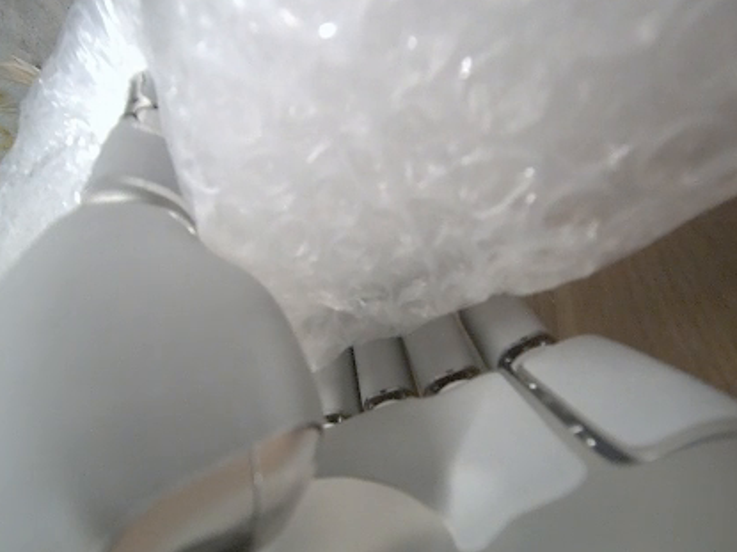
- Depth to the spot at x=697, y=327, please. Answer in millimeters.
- 181 millimeters
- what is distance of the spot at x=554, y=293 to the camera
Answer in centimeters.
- 28.0 centimeters
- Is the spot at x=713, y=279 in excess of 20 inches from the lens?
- no
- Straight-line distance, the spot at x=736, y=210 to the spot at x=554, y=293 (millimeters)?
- 100 millimeters
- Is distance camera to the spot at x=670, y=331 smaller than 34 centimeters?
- yes
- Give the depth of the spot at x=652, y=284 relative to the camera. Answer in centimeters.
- 21.4 centimeters
